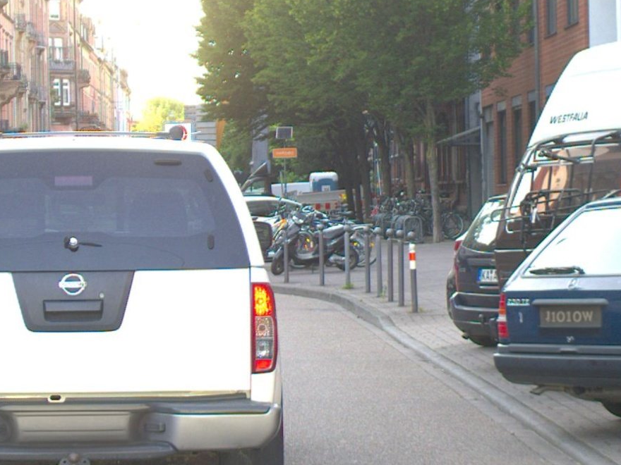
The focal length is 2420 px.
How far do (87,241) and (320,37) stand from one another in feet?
181

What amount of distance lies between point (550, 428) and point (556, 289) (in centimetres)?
142

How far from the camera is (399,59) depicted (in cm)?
5701

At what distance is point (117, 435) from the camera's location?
387 inches

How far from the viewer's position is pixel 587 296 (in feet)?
46.3

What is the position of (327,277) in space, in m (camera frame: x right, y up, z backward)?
(0.28, -0.71, -38.97)

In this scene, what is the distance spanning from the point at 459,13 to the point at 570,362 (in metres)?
42.6

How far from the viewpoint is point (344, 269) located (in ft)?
124

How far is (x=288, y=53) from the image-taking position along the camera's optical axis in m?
75.1

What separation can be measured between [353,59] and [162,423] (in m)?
48.4

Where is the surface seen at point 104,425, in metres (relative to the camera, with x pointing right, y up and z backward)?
(-0.84, -0.78, -9.81)

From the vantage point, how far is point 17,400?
9.81 m

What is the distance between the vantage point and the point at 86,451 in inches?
387

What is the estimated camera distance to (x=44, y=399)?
32.3 feet

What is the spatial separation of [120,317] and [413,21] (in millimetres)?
48033

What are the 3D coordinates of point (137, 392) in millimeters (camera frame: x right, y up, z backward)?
(-701, -650, -9825)

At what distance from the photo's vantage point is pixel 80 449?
9793mm
